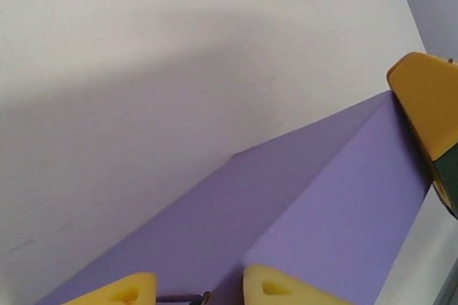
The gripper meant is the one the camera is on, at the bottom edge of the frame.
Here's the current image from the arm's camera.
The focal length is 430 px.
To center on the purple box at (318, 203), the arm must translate right.
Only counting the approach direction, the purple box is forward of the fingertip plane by 2.7 centimeters.
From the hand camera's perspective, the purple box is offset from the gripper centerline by 0.5 centimeters up.
